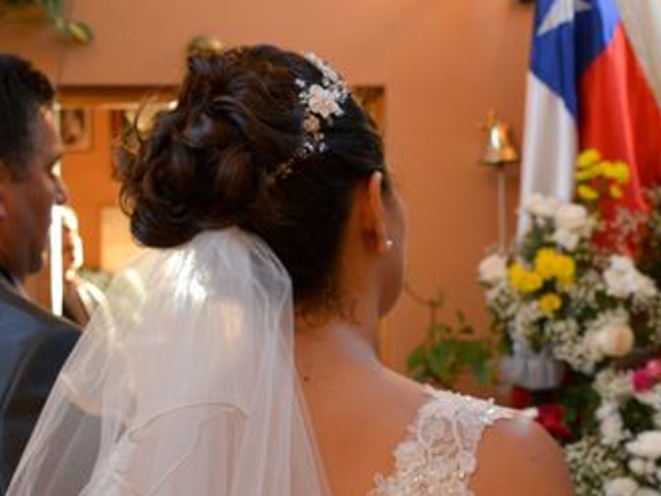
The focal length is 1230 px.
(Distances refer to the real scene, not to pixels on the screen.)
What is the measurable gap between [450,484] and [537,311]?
201 centimetres

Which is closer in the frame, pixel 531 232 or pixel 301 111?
pixel 301 111

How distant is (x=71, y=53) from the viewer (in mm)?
4299

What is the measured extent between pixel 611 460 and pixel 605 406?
149 millimetres

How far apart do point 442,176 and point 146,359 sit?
2.89m

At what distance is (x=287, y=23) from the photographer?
166 inches

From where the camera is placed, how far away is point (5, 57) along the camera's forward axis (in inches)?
75.5

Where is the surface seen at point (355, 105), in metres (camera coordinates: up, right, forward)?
(0.16, 0.03, 1.34)

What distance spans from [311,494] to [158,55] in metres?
3.23

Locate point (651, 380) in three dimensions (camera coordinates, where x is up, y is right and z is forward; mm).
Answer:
(-295, 716, 2694)

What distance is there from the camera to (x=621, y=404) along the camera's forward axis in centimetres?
273

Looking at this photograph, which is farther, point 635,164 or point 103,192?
point 103,192

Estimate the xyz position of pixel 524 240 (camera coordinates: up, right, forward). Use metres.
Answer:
(0.02, 0.53, 3.32)

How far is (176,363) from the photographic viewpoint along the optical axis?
4.30 ft

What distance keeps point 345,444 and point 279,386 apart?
0.09 meters

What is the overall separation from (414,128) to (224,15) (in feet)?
2.49

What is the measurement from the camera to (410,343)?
163 inches

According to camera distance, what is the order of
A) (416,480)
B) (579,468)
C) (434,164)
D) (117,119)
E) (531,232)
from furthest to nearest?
(117,119)
(434,164)
(531,232)
(579,468)
(416,480)

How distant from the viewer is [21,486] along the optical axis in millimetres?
1404

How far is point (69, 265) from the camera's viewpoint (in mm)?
2575

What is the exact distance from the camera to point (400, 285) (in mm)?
1400

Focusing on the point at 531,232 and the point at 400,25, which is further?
the point at 400,25

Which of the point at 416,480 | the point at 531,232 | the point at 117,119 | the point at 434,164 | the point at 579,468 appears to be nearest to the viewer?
the point at 416,480
